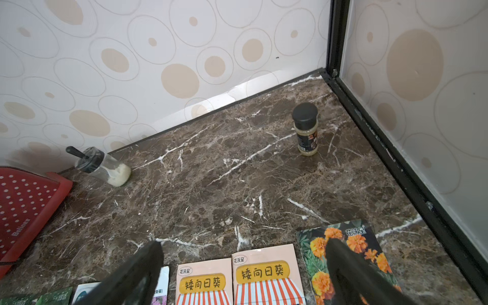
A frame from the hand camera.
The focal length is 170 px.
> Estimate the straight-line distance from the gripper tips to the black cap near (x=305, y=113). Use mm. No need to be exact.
About 240 millimetres
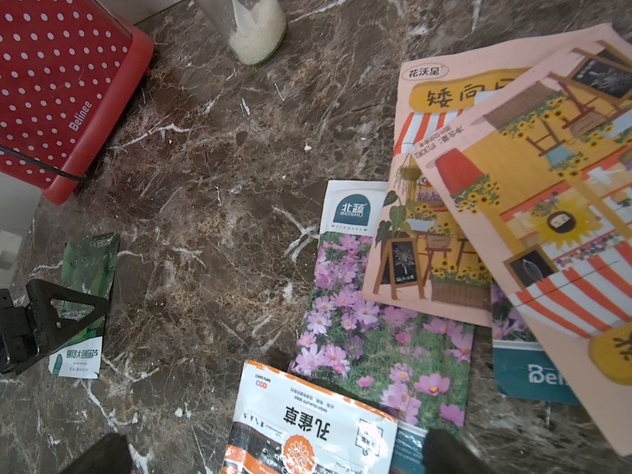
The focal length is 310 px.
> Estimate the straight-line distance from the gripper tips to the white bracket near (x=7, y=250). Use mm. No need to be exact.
About 368 millimetres
